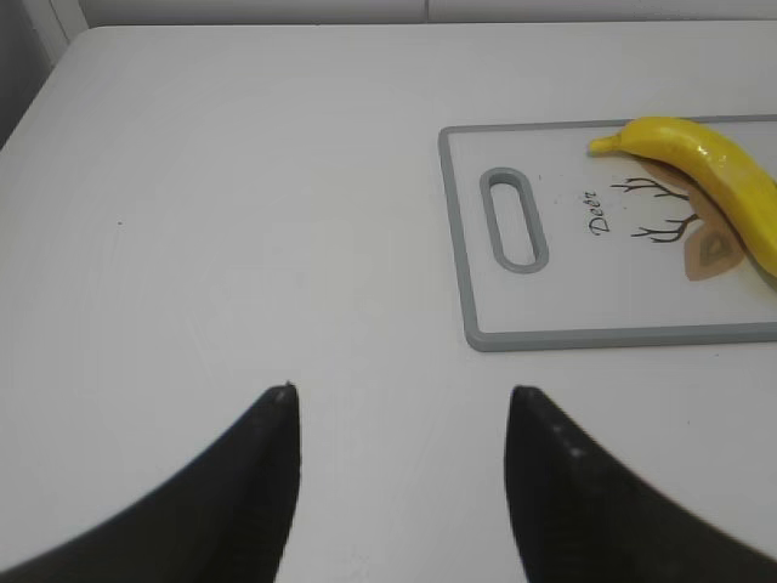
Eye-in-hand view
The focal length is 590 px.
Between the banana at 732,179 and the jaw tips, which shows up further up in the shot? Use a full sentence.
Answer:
The banana at 732,179 is further up in the shot.
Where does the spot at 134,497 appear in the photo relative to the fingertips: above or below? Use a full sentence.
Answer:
The spot at 134,497 appears below the fingertips in the photo.
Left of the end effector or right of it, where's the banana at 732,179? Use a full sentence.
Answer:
Relative to the end effector, the banana at 732,179 falls on the right.
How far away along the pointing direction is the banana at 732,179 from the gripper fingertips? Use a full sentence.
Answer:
Ignoring sideways offset, the banana at 732,179 is ahead of the fingertips along the tool axis by 34.0 cm.
